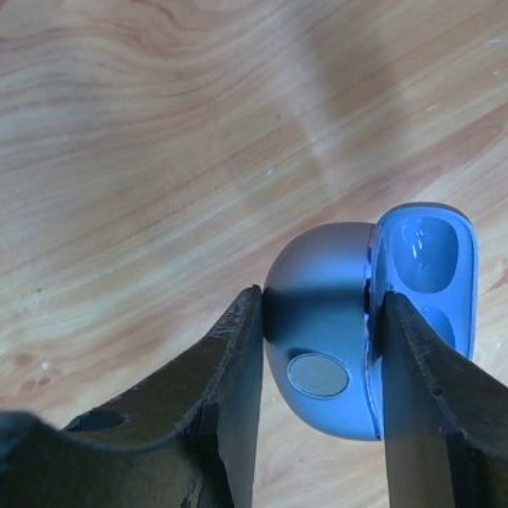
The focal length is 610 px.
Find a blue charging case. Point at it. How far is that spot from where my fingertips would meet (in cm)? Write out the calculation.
Where the fingertips would meet: at (324, 305), depth ≈ 14.9 cm
Blue charging case: at (412, 256), depth ≈ 15.1 cm
Ahead = object depth − fingertip depth = 15.1 − 14.9 = 0.2 cm
Right of the fingertips ≈ 2.2 cm
Down from the fingertips ≈ -1.2 cm
Straight-line distance = √(ahead² + right² + down²) = √(0.2² + 2.2² + (-1.2)²) = 2.5 cm
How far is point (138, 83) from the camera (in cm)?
18.9
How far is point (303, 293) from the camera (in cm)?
13.7
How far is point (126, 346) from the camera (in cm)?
22.0
